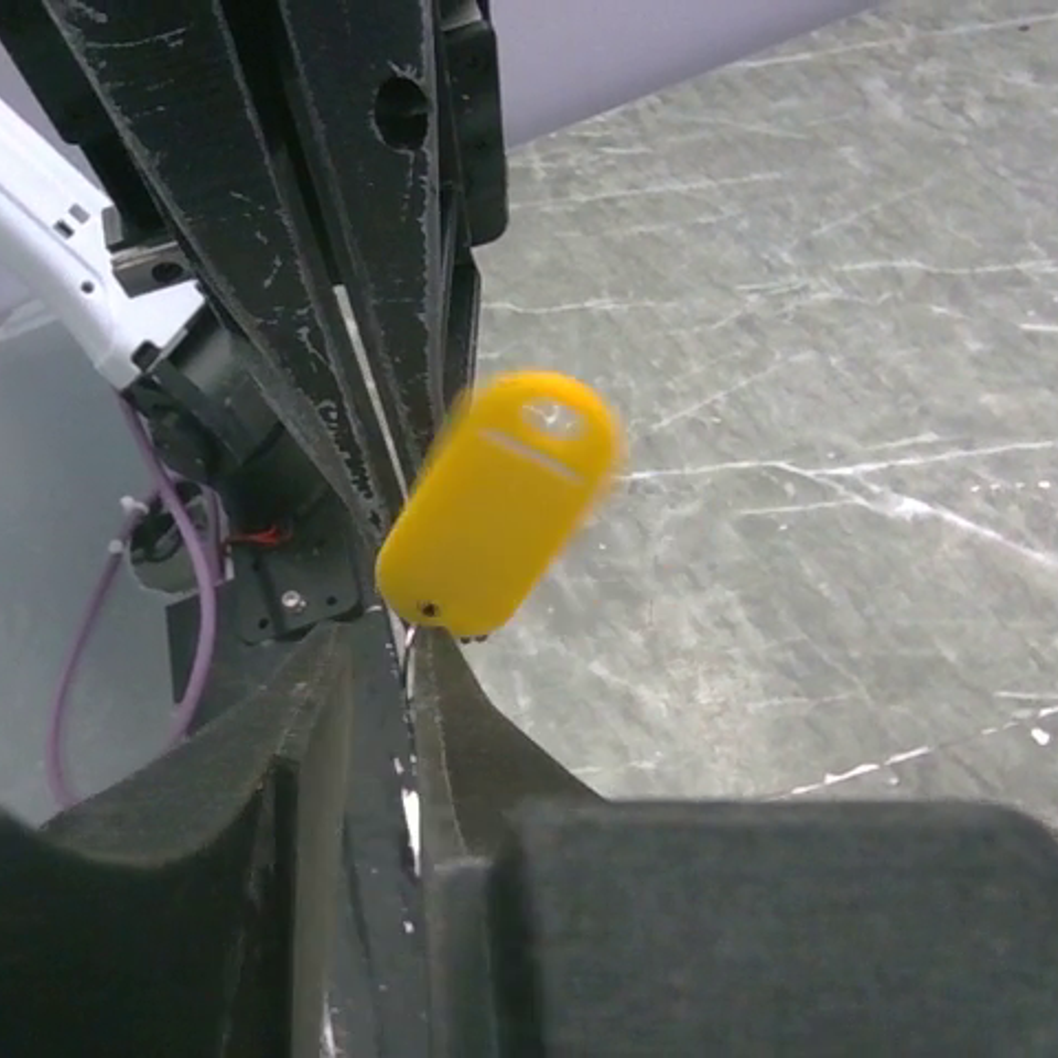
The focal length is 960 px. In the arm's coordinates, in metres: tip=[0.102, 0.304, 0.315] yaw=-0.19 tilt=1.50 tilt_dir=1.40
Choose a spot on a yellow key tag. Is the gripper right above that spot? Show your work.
Yellow key tag: at (525, 452)
Going straight down, the gripper lands at: (625, 994)
Gap right in the picture ≈ 0.029 m, ignoring height (the point only appears left of the landing spot because of the viewpoint)
Gap up in the picture ≈ 0.007 m
Picture right, in the arm's axes = (cos(yaw), sin(yaw)) = (cos(-0.19), sin(-0.19)) = (0.982, -0.189)
Picture up, in the arm's axes = (-sin(yaw), cos(yaw)) = (0.189, 0.982)
Move = gap right × picture right + gap up × picture up = 0.029 × (0.982, -0.189) + 0.007 × (0.189, 0.982) = (0.030, 0.001) m
Goal = tip + move = (0.102, 0.304) + (0.030, 0.001) = (0.132, 0.305) m
Length of the move = √(0.030² + 0.001²) = 0.030 m
Lined up (within 0.02 m)? 0.030 ≥ 0.02, so no
